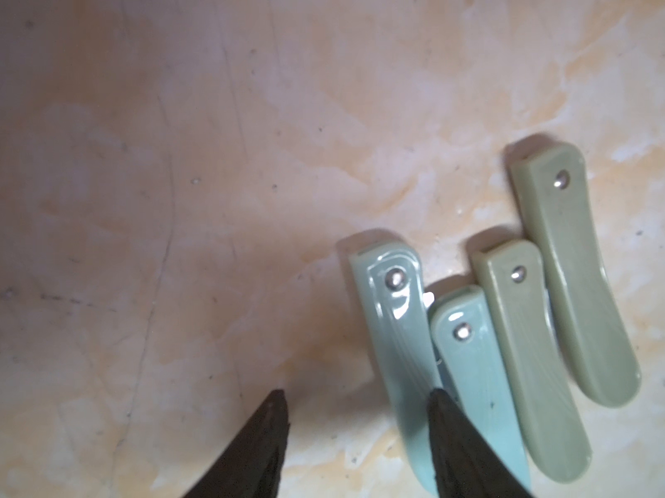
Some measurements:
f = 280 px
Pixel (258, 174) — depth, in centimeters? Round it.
approximately 9 cm
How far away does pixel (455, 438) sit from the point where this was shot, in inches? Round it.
approximately 3 in
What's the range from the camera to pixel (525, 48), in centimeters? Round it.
approximately 8 cm
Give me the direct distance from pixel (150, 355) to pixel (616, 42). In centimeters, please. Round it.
approximately 18 cm
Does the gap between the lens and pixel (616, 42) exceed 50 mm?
yes
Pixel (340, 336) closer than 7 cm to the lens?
no
